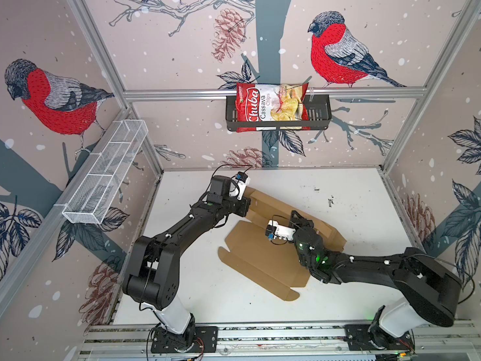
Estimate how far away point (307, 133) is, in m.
1.13
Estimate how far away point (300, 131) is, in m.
1.11
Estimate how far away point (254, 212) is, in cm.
104.0
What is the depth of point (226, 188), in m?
0.73
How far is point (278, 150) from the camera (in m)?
1.20
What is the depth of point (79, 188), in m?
0.69
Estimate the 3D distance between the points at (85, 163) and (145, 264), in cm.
45.5
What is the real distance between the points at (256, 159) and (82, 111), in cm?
73.5
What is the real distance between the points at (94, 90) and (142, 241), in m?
0.65
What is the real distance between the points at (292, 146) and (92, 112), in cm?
82.7
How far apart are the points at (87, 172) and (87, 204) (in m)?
0.10
